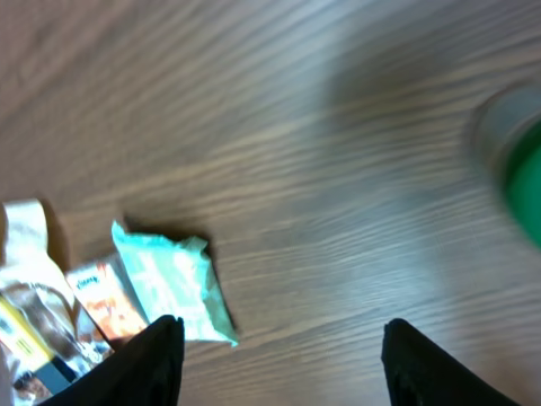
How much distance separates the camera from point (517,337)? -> Approx. 27.1 cm
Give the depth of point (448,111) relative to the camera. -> Approx. 21.7 cm
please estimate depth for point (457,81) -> Approx. 20.9 cm
